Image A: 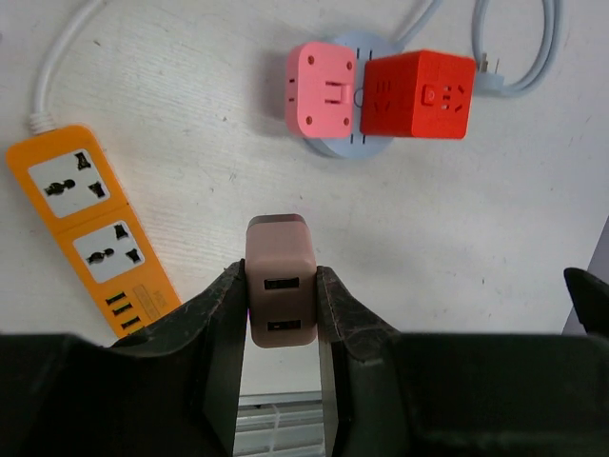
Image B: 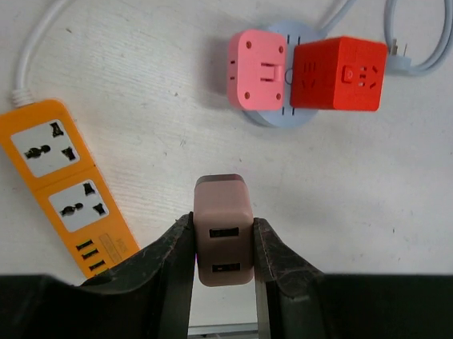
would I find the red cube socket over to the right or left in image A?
Right
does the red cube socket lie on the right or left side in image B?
Right
